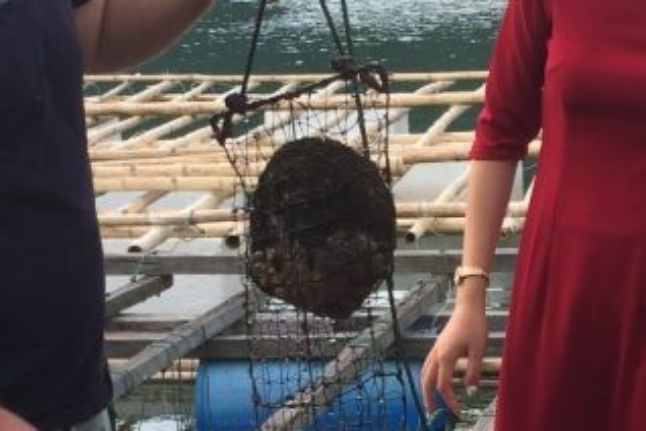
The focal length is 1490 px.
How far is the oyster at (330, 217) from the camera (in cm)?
242.6
